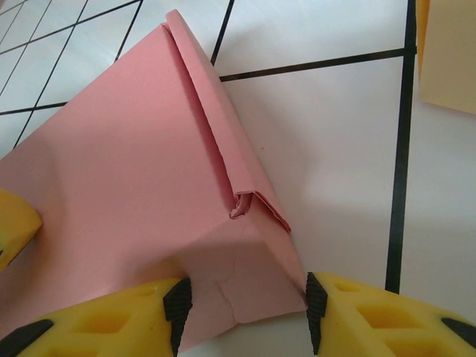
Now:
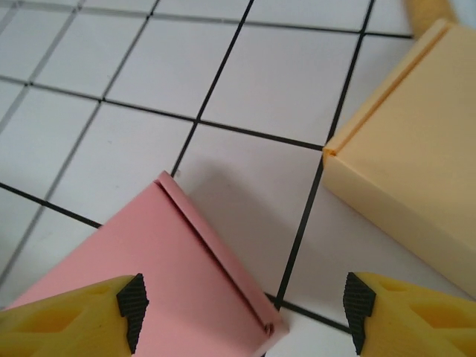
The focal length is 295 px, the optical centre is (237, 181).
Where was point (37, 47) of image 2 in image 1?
[42, 72]
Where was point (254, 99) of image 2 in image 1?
[278, 29]
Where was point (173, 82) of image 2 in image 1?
hidden
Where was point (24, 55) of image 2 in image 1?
[31, 84]
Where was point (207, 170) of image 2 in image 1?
hidden
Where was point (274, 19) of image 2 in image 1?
out of view
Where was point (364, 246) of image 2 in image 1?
out of view
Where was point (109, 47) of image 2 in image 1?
[105, 44]
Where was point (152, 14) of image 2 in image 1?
out of view
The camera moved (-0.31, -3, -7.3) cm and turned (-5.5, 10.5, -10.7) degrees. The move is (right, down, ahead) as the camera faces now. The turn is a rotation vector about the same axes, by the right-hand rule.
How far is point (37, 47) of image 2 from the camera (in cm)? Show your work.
In image 1: (42, 72)
Lens distortion: small
Corrected for the turn = (42, 72) rotated by (5.5, -10.5, 10.7) degrees = (-27, -30)
Parallax in y = -30 - 47 = -77 px
Pixels from centre = -30 - 181 = -211 px
Depth = (focal length · move down - pixels from centre · move ahead) / parallax = (295 · (-3) - (-211) · (-7.3)) / (-77) = (-885 - 1540.3) / (-77) = -2425.3 / (-77) = 31.5 cm
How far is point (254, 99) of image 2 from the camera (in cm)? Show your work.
In image 1: (278, 29)
Lens distortion: small
Corrected for the turn = (278, 29) rotated by (5.5, -10.5, 10.7) degrees = (256, 0)
Parallax in y = 0 - 99 = -99 px
Pixels from centre = 0 - 181 = -181 px
Depth = (focal length · move down - pixels from centre · move ahead) / parallax = (295 · (-3) - (-181) · (-7.3)) / (-99) = (-885 - 1321.3) / (-99) = -2206.3 / (-99) = 22.3 cm
